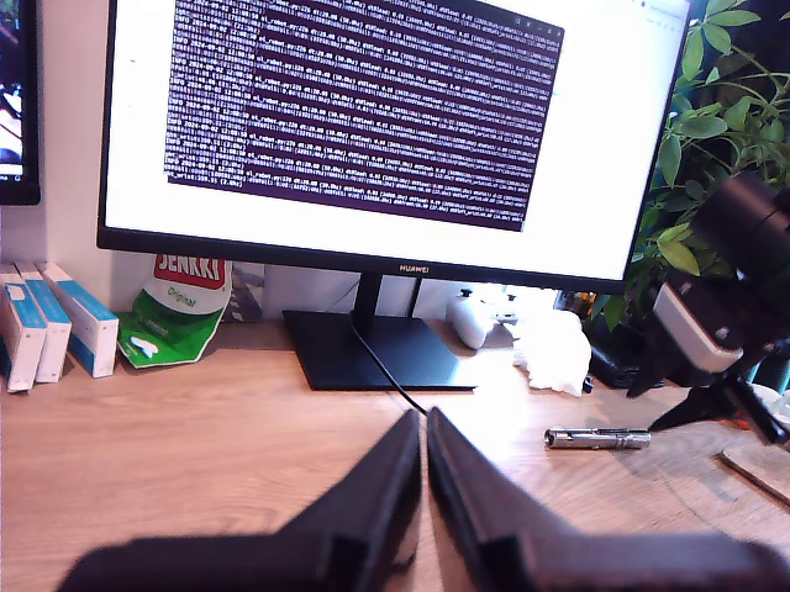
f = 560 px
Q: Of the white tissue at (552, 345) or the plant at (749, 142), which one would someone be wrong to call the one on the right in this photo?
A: the white tissue
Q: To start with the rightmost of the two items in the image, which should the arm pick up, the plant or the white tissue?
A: the plant
